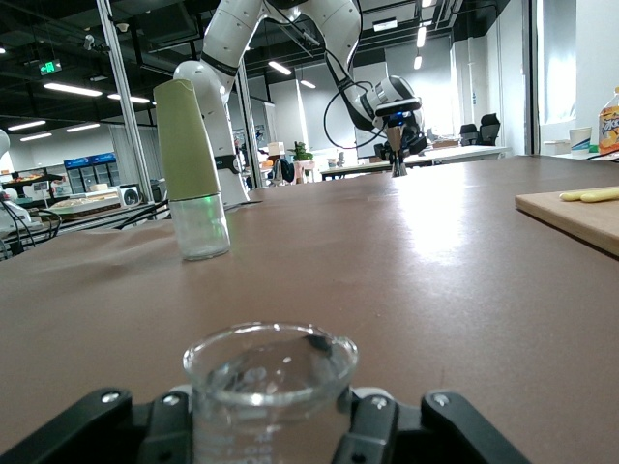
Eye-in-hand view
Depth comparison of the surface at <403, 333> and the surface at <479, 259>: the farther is the surface at <479, 259>.
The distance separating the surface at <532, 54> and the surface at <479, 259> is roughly 1363 millimeters.
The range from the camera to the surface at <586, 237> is 349 millimeters.
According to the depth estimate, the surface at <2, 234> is 1250 millimeters from the camera.
